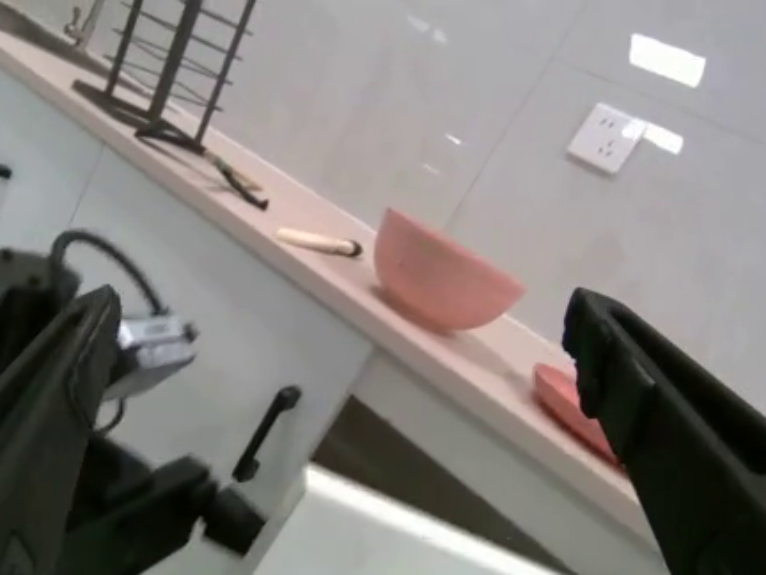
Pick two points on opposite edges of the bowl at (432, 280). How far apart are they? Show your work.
Physical span ≈ 12.2 cm
Edge pixels: (374, 244), (493, 318)
Span in pixels = sqrt((493 - 374)^2 + (318 - 244)^2) = 140 px
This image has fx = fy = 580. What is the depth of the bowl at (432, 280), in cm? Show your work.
Distance from the camera = focal length * physical span / span in pixels = 580 * 12.2 / 140 = 50.5 cm
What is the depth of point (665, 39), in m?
0.869
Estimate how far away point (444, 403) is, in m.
0.428
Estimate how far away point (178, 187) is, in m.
0.558
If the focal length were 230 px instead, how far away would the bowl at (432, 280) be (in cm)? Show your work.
Distance from the camera = focal length * physical span / span in pixels = 230 * 12.2 / 140 = 20.0 cm
